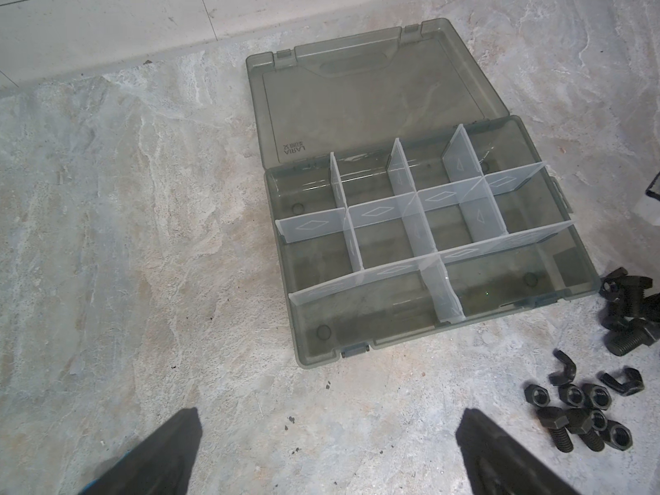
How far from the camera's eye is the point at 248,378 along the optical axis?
0.281 m

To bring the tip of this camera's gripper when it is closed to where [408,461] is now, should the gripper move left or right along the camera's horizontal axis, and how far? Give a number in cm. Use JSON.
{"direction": "right", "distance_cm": 7.5}

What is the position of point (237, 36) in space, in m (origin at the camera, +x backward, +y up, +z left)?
(-0.439, 0.303, 0.142)

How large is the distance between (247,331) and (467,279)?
248mm

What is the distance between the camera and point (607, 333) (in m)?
0.291

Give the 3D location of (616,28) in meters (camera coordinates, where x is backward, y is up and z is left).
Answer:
(-0.430, 0.308, -0.433)

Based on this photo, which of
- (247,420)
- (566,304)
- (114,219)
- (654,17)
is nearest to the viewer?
(247,420)

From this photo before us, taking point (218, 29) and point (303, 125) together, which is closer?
point (303, 125)

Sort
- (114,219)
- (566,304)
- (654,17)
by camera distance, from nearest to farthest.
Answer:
(566,304) → (114,219) → (654,17)

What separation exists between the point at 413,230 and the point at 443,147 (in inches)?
4.43

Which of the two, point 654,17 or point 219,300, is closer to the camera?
point 219,300

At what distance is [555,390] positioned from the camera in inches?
10.80

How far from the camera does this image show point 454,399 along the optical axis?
272 millimetres

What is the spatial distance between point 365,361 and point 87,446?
28.4cm

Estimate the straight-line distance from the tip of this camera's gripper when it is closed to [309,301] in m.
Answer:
0.211

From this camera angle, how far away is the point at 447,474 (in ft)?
0.826

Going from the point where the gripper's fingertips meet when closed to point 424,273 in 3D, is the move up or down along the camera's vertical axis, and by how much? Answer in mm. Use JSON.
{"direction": "up", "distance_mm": 27}

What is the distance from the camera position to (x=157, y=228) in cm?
33.5

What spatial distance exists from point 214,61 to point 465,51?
35.7 centimetres

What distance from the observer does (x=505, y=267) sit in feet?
1.015

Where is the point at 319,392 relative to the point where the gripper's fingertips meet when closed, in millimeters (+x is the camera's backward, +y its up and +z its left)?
(-183, -84, 11)

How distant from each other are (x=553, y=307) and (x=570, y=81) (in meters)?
0.313

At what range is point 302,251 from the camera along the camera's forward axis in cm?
32.1

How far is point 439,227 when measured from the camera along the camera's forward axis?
330 millimetres

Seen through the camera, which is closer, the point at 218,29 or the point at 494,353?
the point at 494,353

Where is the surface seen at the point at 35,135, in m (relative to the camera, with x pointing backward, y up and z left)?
(-0.379, 0.141, 0.395)

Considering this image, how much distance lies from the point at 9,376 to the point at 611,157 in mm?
738
